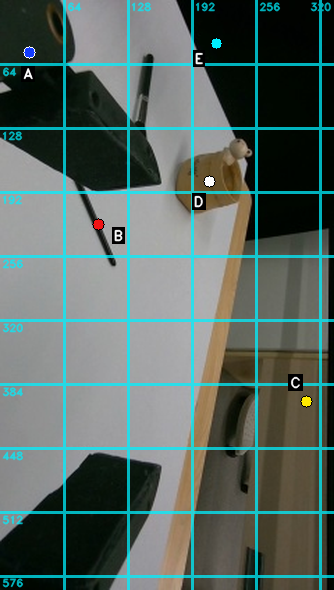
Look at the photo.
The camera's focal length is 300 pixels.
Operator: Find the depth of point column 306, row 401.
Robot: Approx. 52.5 in
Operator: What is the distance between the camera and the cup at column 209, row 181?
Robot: Approx. 16.3 in
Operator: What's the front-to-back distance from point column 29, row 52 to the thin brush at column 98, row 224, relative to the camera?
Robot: Approx. 10.5 in
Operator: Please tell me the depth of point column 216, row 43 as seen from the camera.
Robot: Approx. 41.4 in
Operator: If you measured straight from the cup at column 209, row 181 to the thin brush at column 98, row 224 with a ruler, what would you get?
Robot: Approx. 7.2 in
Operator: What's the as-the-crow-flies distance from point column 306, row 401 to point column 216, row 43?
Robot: Approx. 57.2 in
